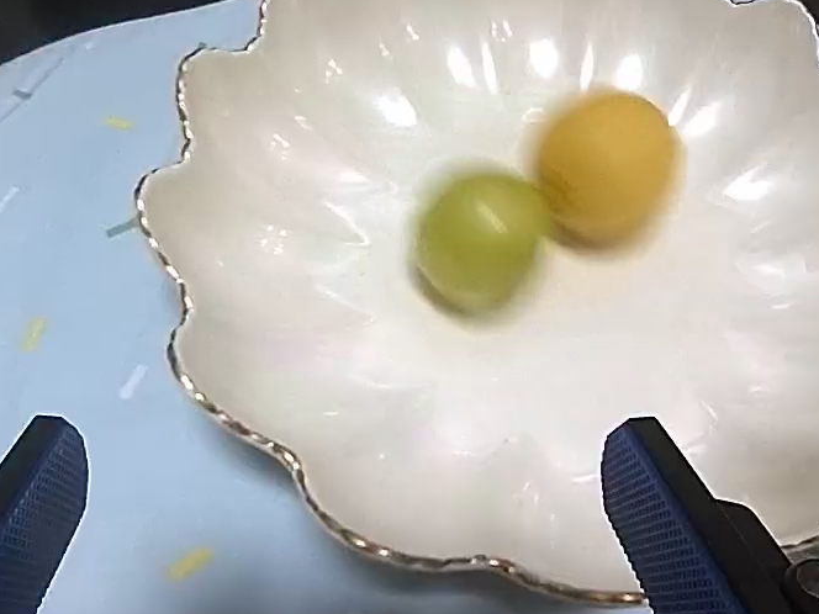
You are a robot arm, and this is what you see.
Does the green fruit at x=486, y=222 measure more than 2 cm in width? yes
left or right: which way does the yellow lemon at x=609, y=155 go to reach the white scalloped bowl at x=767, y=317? right
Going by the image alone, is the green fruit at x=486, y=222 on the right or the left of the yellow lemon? left
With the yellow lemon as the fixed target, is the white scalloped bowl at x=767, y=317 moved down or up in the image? up
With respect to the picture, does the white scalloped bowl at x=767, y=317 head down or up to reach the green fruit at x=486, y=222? up
